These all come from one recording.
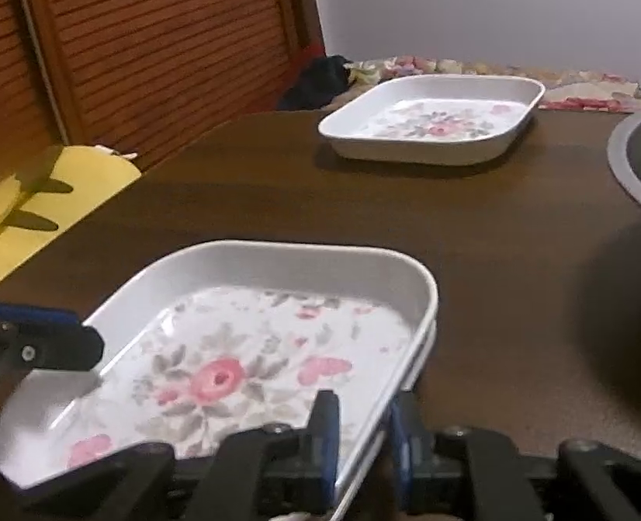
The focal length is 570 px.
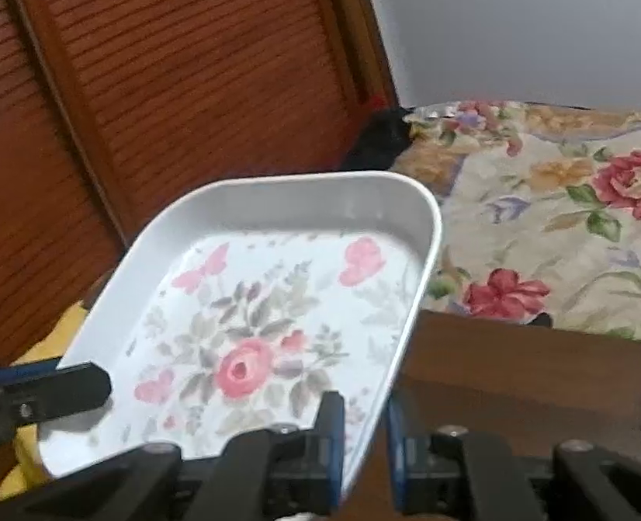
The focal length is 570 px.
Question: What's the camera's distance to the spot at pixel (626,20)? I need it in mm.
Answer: around 1654 mm

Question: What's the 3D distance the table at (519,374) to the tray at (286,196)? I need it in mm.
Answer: around 261 mm

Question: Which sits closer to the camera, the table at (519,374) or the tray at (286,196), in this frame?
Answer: the tray

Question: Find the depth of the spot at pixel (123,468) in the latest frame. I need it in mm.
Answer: around 86 mm

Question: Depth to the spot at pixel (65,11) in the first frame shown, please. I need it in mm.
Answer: around 815 mm

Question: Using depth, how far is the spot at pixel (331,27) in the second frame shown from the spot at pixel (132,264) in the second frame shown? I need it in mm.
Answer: around 1196 mm

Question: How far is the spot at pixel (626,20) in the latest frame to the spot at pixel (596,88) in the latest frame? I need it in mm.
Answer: around 303 mm

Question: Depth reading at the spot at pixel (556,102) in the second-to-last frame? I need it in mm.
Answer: around 1167 mm

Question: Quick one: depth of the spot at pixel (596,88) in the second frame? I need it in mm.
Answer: around 1879 mm

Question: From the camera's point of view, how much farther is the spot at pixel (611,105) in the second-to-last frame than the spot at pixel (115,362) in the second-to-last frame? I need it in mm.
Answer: around 894 mm

